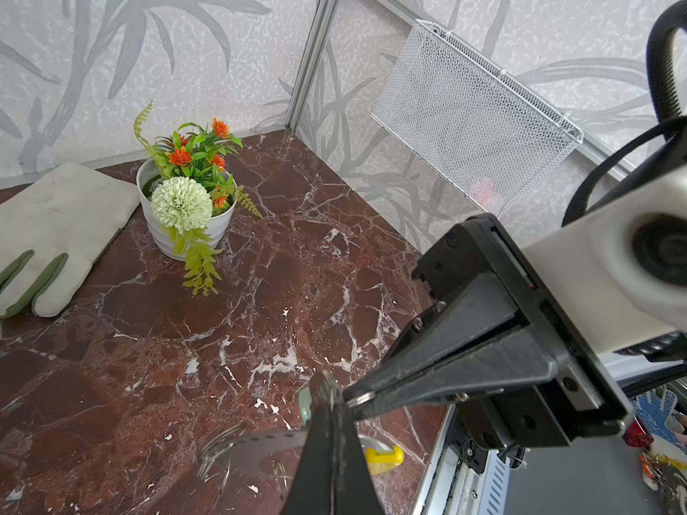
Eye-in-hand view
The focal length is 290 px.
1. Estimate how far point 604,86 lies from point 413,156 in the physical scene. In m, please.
They're about 0.360 metres apart.
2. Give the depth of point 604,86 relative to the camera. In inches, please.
Close to 20.5 inches.
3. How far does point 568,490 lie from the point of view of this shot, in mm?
Point 568,490 sits about 527 millimetres away.
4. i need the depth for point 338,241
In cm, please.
65.3 centimetres from the camera.
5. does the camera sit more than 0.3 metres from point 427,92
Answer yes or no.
Yes.
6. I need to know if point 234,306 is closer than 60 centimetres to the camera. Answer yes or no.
Yes.
